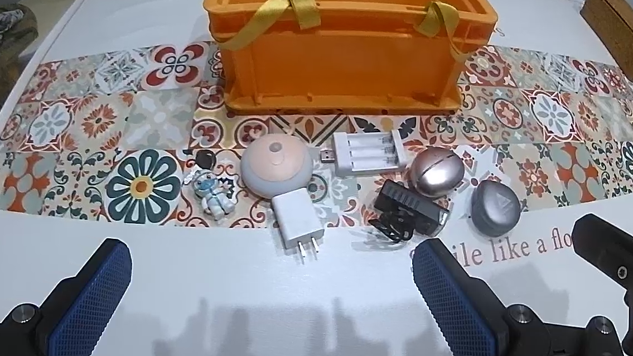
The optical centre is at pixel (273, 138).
Q: Estimate where the round pink-topped gadget is relative to the camera in 3D, returning x, y, z in inches with axes x right, y down, z forward.
A: 0.2, 0.8, 12.8
Q: Relative to the camera, where is the black bike-style light? Axes are x right, y down, z forward; units are inches.
A: 5.0, 2.5, 11.6
Q: Hey, could you tell me where the white plug adapter sits relative to the gripper camera? Give me x, y, z in inches, with the axes defined as x right, y down, z forward.
A: 0.9, 2.8, 11.8
